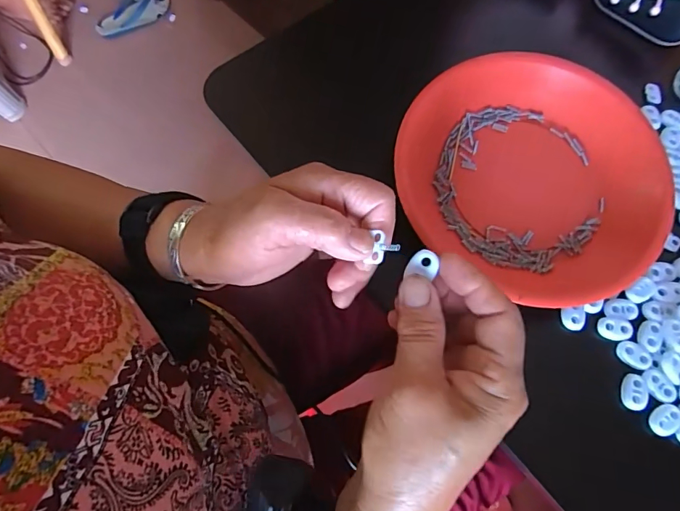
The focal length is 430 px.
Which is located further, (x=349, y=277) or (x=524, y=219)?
(x=524, y=219)

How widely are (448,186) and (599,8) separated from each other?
0.801 feet

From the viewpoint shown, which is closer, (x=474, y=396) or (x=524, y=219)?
(x=474, y=396)

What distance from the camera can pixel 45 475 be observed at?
0.17m

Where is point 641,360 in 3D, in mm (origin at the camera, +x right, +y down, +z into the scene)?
(201, 70, 285)

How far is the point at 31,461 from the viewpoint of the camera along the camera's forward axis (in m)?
0.17

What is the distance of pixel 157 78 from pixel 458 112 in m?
1.35

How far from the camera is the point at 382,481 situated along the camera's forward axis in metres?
0.20

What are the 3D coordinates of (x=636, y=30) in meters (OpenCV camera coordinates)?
(0.266, -0.202, 0.383)

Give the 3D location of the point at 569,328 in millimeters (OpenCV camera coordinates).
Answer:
(158, 50, 294)

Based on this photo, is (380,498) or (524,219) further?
(524,219)

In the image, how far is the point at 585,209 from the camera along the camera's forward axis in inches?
12.74

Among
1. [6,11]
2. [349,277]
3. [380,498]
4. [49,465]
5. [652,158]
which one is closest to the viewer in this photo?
[49,465]

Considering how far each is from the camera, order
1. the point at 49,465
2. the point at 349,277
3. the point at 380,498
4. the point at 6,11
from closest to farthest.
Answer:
the point at 49,465
the point at 380,498
the point at 349,277
the point at 6,11

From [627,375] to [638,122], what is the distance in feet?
0.61

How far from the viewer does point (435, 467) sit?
0.625 ft

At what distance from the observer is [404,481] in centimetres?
19.3

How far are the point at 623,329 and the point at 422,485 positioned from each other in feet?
0.63

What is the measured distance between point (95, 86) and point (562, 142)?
1451 mm

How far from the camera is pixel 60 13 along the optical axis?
1.33 meters

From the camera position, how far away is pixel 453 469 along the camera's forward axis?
19.3 centimetres

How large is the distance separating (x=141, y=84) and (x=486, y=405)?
4.991 ft

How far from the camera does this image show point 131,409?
0.21 metres
